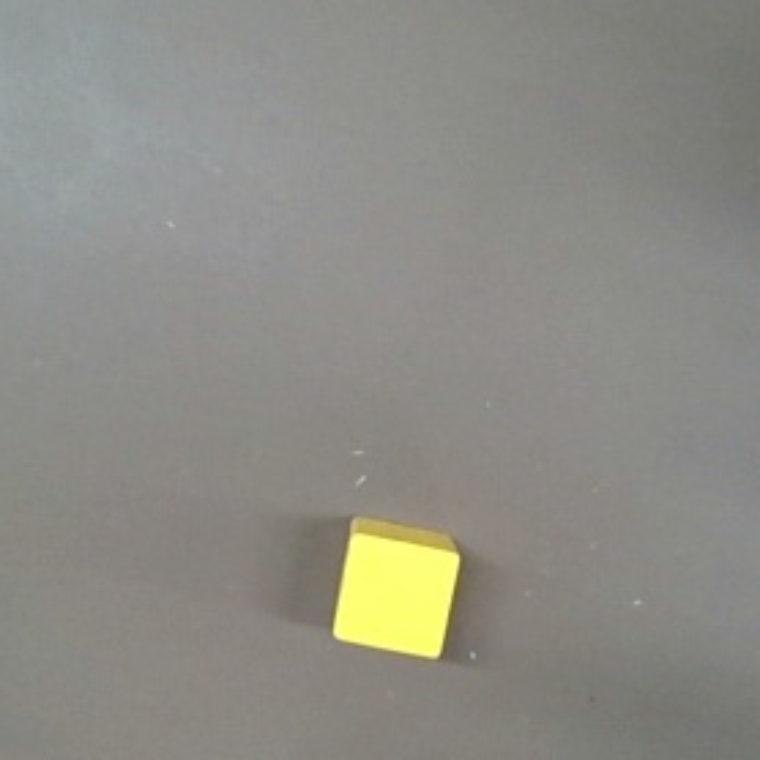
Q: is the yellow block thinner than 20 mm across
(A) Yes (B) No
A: B
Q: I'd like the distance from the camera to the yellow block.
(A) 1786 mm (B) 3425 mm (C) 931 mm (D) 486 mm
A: D
